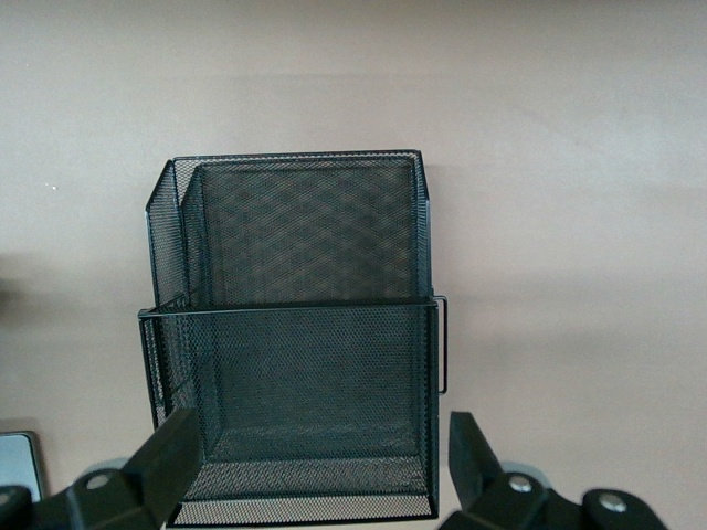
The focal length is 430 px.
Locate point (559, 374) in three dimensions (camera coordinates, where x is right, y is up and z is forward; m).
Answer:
(0.249, -0.132, 0.521)

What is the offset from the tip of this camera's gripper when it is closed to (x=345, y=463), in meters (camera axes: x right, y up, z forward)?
(-0.001, -0.150, 0.290)

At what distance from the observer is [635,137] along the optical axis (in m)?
0.481

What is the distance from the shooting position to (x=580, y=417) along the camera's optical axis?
20.84 inches

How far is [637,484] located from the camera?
543 millimetres

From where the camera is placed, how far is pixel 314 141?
0.480 m

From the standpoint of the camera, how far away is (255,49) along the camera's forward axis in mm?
465

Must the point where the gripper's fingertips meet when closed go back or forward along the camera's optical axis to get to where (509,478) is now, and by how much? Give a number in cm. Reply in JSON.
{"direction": "back", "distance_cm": 5.6}

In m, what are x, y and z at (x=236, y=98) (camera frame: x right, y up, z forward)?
(-0.133, 0.187, 0.473)

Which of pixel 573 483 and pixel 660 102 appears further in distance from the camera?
pixel 573 483

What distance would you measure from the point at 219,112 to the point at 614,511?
1.609 ft

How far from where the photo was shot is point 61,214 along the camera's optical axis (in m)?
0.489

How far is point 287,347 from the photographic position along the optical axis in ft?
1.668

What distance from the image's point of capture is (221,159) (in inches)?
17.59

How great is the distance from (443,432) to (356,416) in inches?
4.24

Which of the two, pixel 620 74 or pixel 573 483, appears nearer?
pixel 620 74

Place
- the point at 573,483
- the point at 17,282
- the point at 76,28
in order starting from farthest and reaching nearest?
the point at 573,483 → the point at 17,282 → the point at 76,28

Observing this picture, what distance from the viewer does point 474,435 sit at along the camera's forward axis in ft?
0.422

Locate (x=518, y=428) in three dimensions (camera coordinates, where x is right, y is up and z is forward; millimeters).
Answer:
(203, -203, 531)

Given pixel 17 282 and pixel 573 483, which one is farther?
pixel 573 483

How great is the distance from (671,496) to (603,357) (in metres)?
0.213

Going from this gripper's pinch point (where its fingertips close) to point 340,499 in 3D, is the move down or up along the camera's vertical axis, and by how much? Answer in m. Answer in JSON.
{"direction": "down", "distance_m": 0.160}

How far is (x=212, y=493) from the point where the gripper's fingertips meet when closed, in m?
0.319

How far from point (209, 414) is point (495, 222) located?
39.5 centimetres

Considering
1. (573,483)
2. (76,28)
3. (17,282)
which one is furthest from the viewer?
(573,483)

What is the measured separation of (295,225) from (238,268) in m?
0.085

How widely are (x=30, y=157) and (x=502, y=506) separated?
0.584 m
